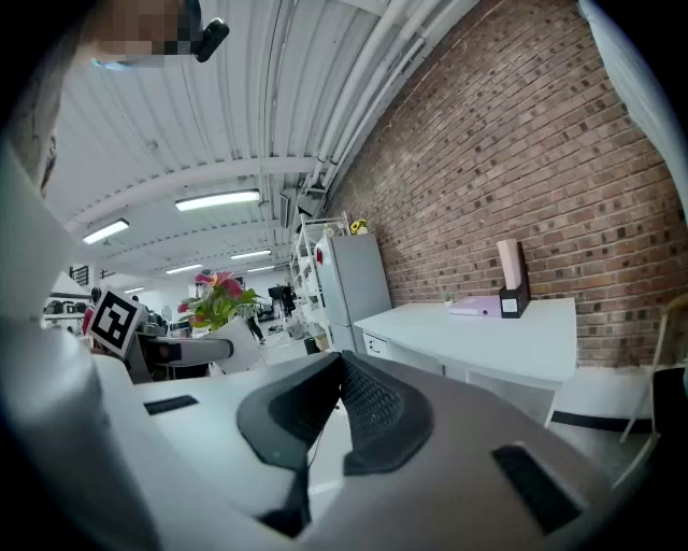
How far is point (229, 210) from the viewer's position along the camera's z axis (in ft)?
9.373

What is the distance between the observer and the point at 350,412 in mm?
84

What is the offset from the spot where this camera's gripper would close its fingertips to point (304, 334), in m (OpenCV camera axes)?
(-0.965, 1.451, 3.677)

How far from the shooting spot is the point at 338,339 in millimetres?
1676

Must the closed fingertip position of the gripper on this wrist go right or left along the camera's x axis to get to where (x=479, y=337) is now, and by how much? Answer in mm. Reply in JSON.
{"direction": "right", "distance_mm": 521}

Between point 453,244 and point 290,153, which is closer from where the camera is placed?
point 453,244

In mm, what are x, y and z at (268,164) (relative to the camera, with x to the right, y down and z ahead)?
(-1045, -1490, 1868)

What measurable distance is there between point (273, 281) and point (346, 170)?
3.571 meters

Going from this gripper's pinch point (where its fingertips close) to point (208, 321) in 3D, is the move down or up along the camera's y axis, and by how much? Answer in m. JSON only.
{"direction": "down", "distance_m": 0.030}

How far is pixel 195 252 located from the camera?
369.9cm

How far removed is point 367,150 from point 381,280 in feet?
4.796

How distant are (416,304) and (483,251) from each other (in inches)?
28.10

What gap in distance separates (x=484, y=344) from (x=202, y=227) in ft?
15.733

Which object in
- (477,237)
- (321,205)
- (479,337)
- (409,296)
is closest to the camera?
(479,337)

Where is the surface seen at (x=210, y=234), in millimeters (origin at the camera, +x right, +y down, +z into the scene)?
(-3257, -939, 3235)

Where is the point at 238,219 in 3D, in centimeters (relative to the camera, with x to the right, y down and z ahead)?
(-244.5, -123.7, 325.5)

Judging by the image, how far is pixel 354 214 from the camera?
6.994ft

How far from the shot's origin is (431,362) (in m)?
0.804

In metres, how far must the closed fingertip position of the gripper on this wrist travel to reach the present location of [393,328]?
0.892

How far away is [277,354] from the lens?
2.973 meters

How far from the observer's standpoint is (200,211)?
250.4 centimetres

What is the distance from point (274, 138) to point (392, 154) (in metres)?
1.500

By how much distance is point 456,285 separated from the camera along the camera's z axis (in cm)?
101.0

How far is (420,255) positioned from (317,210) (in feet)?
7.798

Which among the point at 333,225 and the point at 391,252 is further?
the point at 333,225

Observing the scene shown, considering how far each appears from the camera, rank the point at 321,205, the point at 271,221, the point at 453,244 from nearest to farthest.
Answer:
the point at 453,244
the point at 321,205
the point at 271,221

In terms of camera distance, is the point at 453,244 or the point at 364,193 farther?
the point at 364,193
